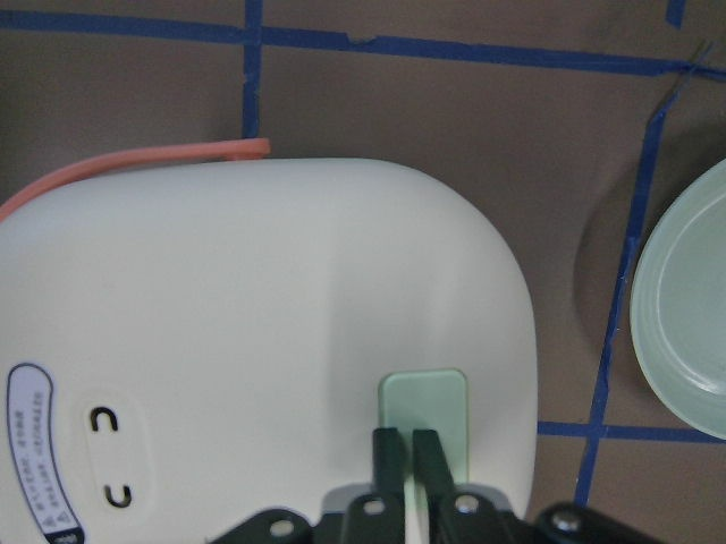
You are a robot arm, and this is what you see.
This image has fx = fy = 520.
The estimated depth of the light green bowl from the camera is thirty-three centimetres.
